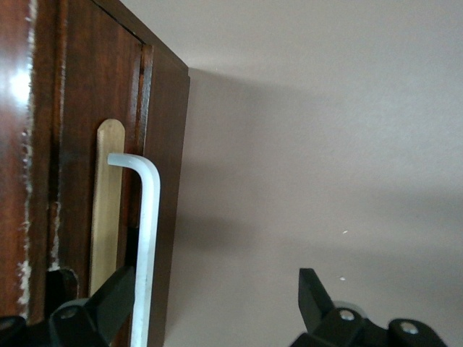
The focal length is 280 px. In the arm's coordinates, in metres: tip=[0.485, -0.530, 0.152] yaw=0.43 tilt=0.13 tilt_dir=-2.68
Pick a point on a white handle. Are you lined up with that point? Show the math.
White handle: pixel (149, 246)
Where the gripper would land: (243, 217)
Error right in the picture ≈ -0.044 m
Error up in the picture ≈ 0.018 m (measured in the arm's xy plane; from this camera angle, the point appears below the landing spot)
Picture right, in the arm's axes = (cos(yaw), sin(yaw)) = (cos(0.43), sin(0.43)) = (0.909, 0.417)
Picture up, in the arm's axes = (-sin(yaw), cos(yaw)) = (-0.417, 0.909)
Move = error right × picture right + error up × picture up = -0.044 × (0.909, 0.417) + 0.018 × (-0.417, 0.909) = (-0.048, -0.002) m
Target = tip + move = (0.485, -0.530) + (-0.048, -0.002) = (0.437, -0.532) m
Distance to move = √((-0.048)² + (-0.002)²) = 0.048 m
Lined up (within 0.02 m)? 0.048 ≥ 0.02, so no
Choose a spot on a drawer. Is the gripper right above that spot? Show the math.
Drawer: pixel (108, 217)
Where the gripper would land: (243, 217)
Error right in the picture ≈ -0.071 m
Error up in the picture ≈ 0.036 m
Picture right, in the arm's axes = (cos(yaw), sin(yaw)) = (cos(0.43), sin(0.43)) = (0.909, 0.417)
Picture up, in the arm's axes = (-sin(yaw), cos(yaw)) = (-0.417, 0.909)
Move = error right × picture right + error up × picture up = -0.071 × (0.909, 0.417) + 0.036 × (-0.417, 0.909) = (-0.080, 0.003) m
Target = tip + move = (0.485, -0.530) + (-0.080, 0.003) = (0.405, -0.527) m
Distance to move = √((-0.080)² + 0.003²) = 0.080 m
Lined up (within 0.02 m)? 0.080 ≥ 0.02, so no
